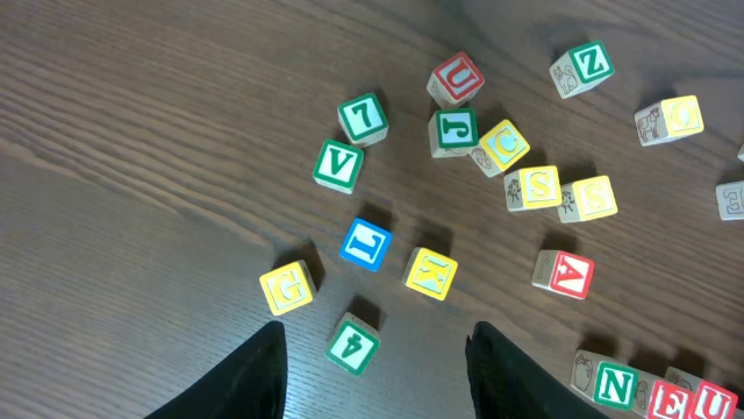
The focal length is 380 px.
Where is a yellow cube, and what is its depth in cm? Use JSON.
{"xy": [287, 285], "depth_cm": 26.5}
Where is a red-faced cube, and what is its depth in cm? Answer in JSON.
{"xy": [670, 402], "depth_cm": 27.1}
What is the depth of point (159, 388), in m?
0.28
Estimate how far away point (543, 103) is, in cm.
31.8
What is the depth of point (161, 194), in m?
0.30
